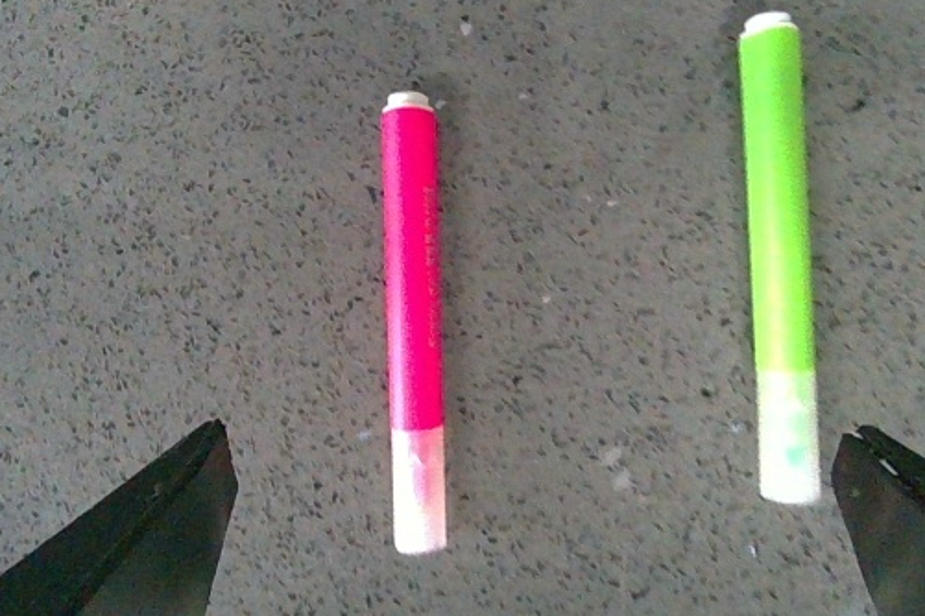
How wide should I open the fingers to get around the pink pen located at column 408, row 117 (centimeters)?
1.5 centimeters

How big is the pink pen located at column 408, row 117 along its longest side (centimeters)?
13.0 centimeters

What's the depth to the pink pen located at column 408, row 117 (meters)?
0.208 meters

